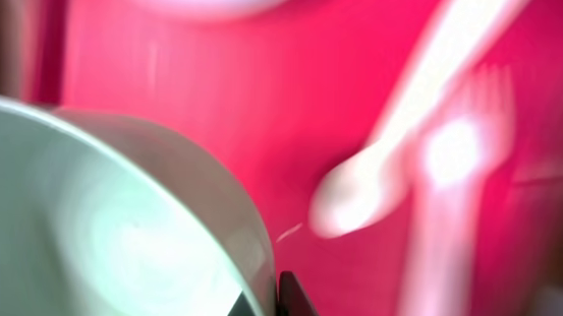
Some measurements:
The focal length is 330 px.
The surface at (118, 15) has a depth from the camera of 20 cm.
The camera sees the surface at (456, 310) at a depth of 20 cm.
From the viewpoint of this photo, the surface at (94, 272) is 14 cm away.
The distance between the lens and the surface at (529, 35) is 17 cm.
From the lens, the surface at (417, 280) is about 19 cm away.
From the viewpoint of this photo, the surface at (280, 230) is 21 cm away.
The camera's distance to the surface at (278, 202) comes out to 20 cm.
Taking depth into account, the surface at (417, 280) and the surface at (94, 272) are 17 cm apart.
